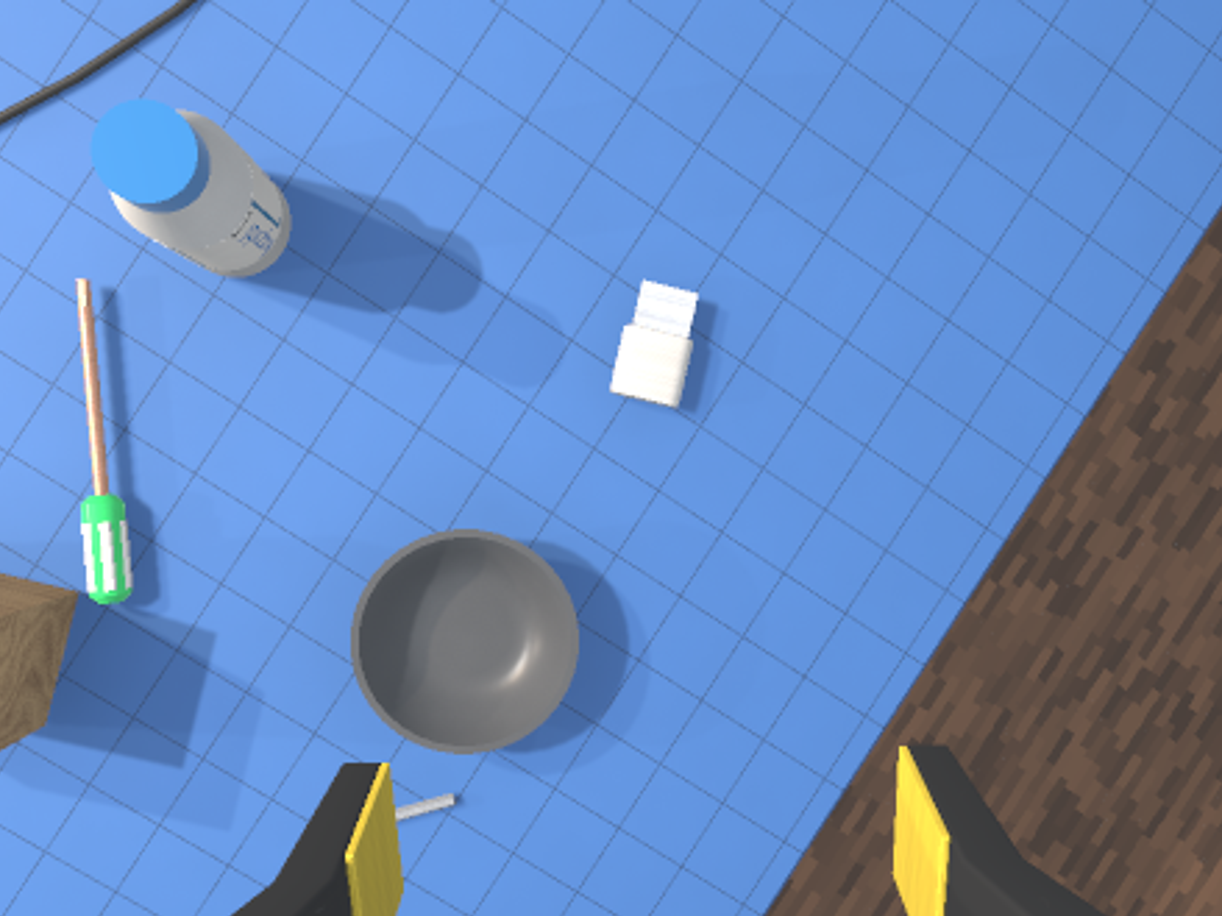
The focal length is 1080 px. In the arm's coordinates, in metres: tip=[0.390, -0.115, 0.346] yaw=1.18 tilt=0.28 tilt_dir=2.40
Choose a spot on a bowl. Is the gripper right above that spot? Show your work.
Bowl: pixel (463, 641)
Going straight down, the gripper lands at: (575, 598)
Offset right in the image ≈ -0.044 m
Offset up in the image ≈ -0.014 m
Image right, in the arm's axes = (cos(yaw), sin(yaw)) = (cos(1.18), sin(1.18)) = (0.381, 0.925)
Image up, in the arm's axes = (-sin(yaw), cos(yaw)) = (-0.925, 0.381)
Move = offset right × image right + offset up × image up = -0.044 × (0.381, 0.925) + (-0.014) × (-0.925, 0.381) = (-0.004, -0.046) m
Target = tip + move = (0.390, -0.115) + (-0.004, -0.046) = (0.386, -0.161) m
Length of the move = √((-0.004)² + (-0.046)²) = 0.046 m
Lined up (within 0.02 m)? 0.046 ≥ 0.02, so no
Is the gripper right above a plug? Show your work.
Plug: pixel (655, 346)
Going straight down, the gripper lands at: (575, 598)
Offset right in the image ≈ 0.034 m
Offset up in the image ≈ 0.097 m
Image right, in the arm's axes = (cos(yaw), sin(yaw)) = (cos(1.18), sin(1.18)) = (0.381, 0.925)
Image up, in the arm's axes = (-sin(yaw), cos(yaw)) = (-0.925, 0.381)
Move = offset right × image right + offset up × image up = 0.034 × (0.381, 0.925) + 0.097 × (-0.925, 0.381) = (-0.077, 0.068) m
Target = tip + move = (0.390, -0.115) + (-0.077, 0.068) = (0.313, -0.047) m
Length of the move = √((-0.077)² + 0.068²) = 0.103 m
Lined up (within 0.02 m)? 0.103 ≥ 0.02, so no
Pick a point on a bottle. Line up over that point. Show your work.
Bottle: pixel (190, 187)
Going straight down, the gripper lands at: (575, 598)
Offset right in the image ≈ -0.112 m
Offset up in the image ≈ 0.141 m
Image right, in the arm's axes = (cos(yaw), sin(yaw)) = (cos(1.18), sin(1.18)) = (0.381, 0.925)
Image up, in the arm's axes = (-sin(yaw), cos(yaw)) = (-0.925, 0.381)
Move = offset right × image right + offset up × image up = -0.112 × (0.381, 0.925) + 0.141 × (-0.925, 0.381) = (-0.173, -0.050) m
Target = tip + move = (0.390, -0.115) + (-0.173, -0.050) = (0.217, -0.165) m
Length of the move = √((-0.173)² + (-0.050)²) = 0.180 m
Already lined up (within 0.02 m)? 0.180 ≥ 0.02, so no
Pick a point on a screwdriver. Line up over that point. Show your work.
Screwdriver: pixel (101, 508)
Going straight down, the gripper lands at: (575, 598)
Offset right in the image ≈ -0.173 m
Offset up in the image ≈ 0.044 m
Image right, in the arm's axes = (cos(yaw), sin(yaw)) = (cos(1.18), sin(1.18)) = (0.381, 0.925)
Image up, in the arm's axes = (-sin(yaw), cos(yaw)) = (-0.925, 0.381)
Move = offset right × image right + offset up × image up = -0.173 × (0.381, 0.925) + 0.044 × (-0.925, 0.381) = (-0.107, -0.143) m
Target = tip + move = (0.390, -0.115) + (-0.107, -0.143) = (0.283, -0.258) m
Length of the move = √((-0.107)² + (-0.143)²) = 0.179 m
Already lined up (within 0.02 m)? 0.179 ≥ 0.02, so no
